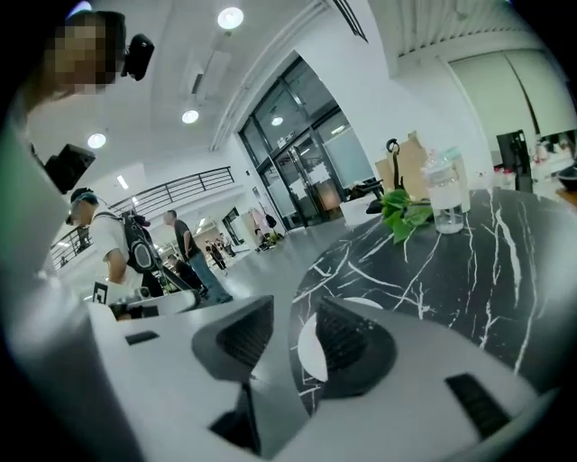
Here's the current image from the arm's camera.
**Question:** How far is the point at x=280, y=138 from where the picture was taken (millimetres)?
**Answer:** approximately 3748 mm

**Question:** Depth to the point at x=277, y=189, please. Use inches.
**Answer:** approximately 179.2 in

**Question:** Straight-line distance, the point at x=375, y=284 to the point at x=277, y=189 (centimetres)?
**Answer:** approximately 459.8 cm

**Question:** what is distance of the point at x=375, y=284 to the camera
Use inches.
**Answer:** approximately 9.9 in

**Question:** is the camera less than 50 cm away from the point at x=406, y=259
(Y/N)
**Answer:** Y

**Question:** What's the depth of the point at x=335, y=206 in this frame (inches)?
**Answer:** approximately 146.8 in

